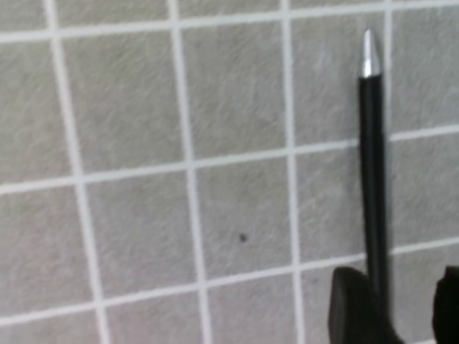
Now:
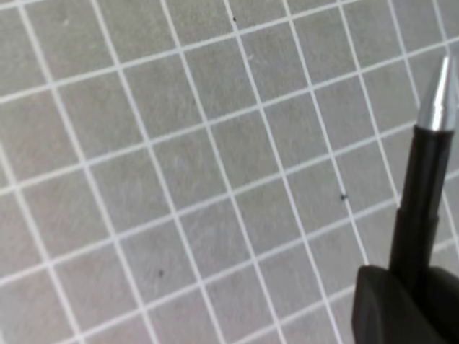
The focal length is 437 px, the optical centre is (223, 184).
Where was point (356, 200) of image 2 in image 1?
out of view
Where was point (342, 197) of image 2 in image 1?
out of view
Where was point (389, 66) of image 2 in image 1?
out of view
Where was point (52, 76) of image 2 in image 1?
out of view
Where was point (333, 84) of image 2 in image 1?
out of view
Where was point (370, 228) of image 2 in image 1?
out of view
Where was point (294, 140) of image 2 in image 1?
out of view
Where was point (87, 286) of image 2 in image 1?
[131, 229]
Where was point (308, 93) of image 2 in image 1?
out of view
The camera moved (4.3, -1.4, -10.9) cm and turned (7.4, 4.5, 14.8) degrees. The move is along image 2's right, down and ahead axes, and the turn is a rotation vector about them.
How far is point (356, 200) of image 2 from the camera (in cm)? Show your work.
In image 1: out of view, so can't triangulate
Depth ≈ 33.0 cm
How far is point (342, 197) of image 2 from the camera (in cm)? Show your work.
In image 1: out of view, so can't triangulate
Depth ≈ 32.7 cm
